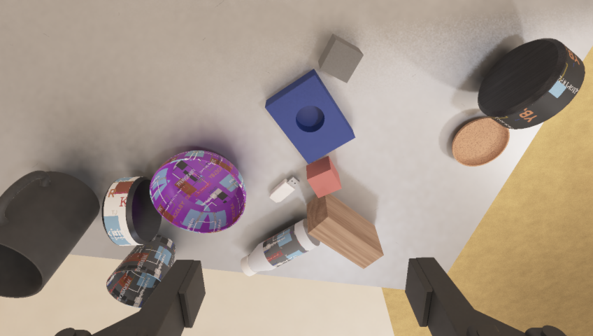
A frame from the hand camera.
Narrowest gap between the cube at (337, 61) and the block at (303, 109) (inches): 0.3
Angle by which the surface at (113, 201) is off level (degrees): 55
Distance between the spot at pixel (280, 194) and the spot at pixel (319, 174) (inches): 2.8
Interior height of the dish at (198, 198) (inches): 1.5
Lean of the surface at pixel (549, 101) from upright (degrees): 86
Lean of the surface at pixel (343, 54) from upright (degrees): 90
